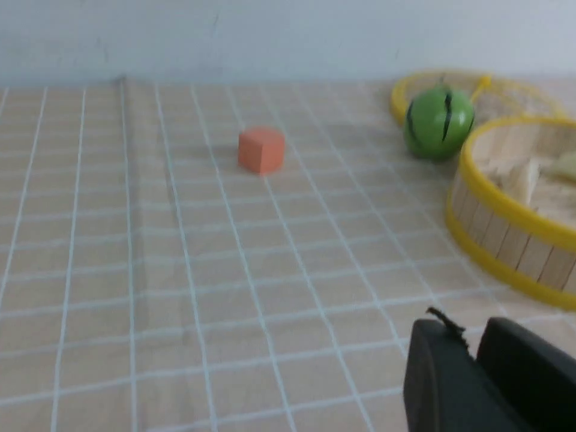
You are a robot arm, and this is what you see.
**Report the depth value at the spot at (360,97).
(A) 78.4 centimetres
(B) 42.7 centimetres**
(A) 78.4 centimetres

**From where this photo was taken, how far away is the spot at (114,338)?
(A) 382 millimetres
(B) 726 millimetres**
(A) 382 millimetres

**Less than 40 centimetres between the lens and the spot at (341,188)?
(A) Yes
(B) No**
(B) No

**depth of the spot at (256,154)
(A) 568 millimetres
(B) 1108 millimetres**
(A) 568 millimetres

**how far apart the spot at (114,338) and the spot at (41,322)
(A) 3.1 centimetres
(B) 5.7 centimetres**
(B) 5.7 centimetres

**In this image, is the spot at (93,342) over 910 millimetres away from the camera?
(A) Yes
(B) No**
(B) No

